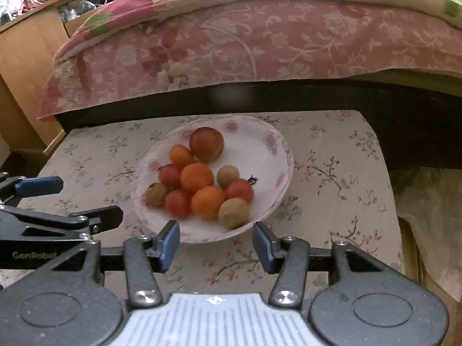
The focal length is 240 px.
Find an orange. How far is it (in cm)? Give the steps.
Pixel: (206, 202)
Edge pixels: (200, 216), (214, 186)
Size in the image = √((214 − 200)² + (216 − 186)²) = 33 px
Actual size ≈ 3.2 cm
Distance from the camera = focal length × actual size / size in the image = 240 × 3.2 / 33 = 23.3 cm
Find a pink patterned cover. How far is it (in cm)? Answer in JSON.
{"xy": [265, 39], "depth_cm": 27.8}
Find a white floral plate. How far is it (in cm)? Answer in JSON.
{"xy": [256, 148], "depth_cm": 28.8}
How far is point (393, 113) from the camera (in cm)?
27.9
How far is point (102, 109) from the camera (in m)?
0.429
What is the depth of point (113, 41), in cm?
34.6
